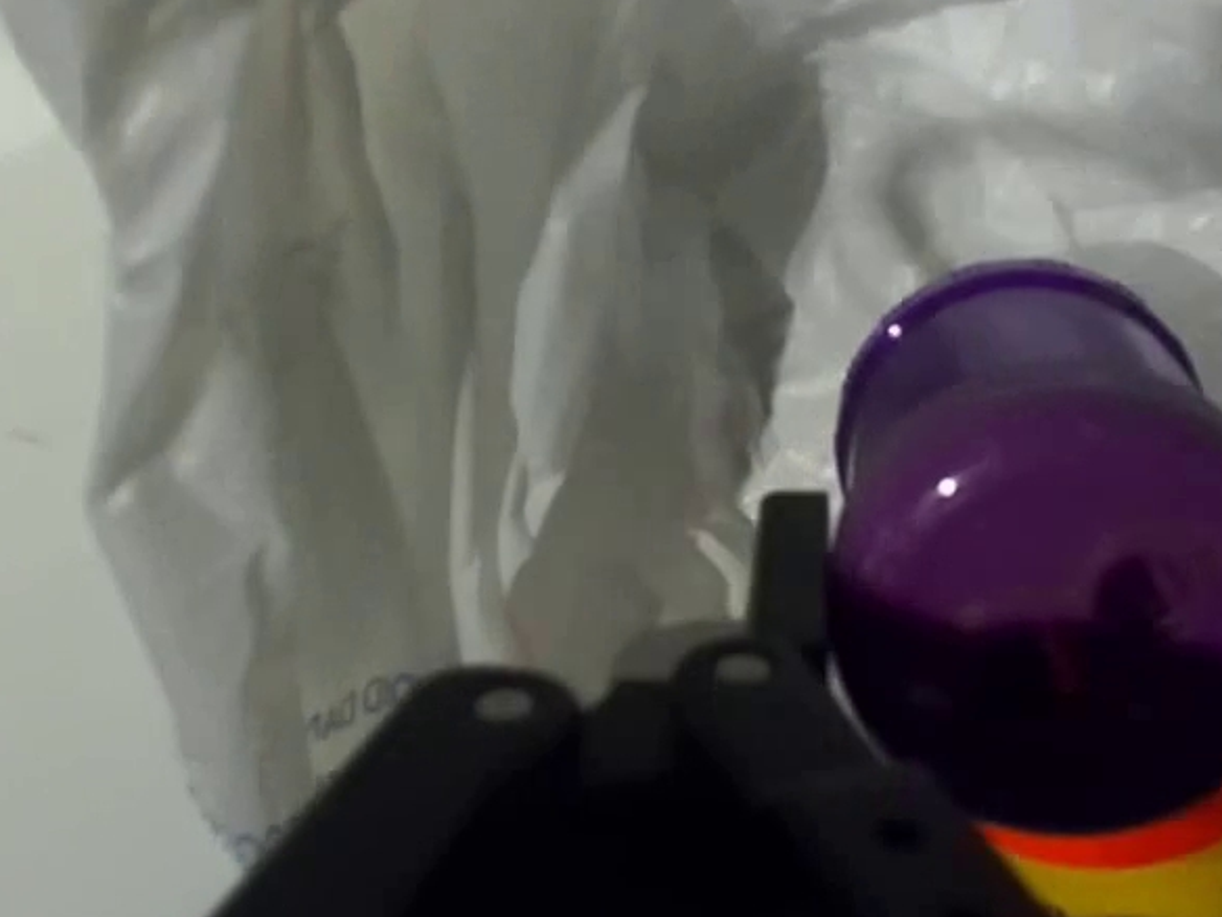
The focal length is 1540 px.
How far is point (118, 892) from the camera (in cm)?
31.0
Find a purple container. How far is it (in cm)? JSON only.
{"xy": [1072, 606], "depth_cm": 13.8}
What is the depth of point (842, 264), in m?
0.242
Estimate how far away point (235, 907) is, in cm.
9.6
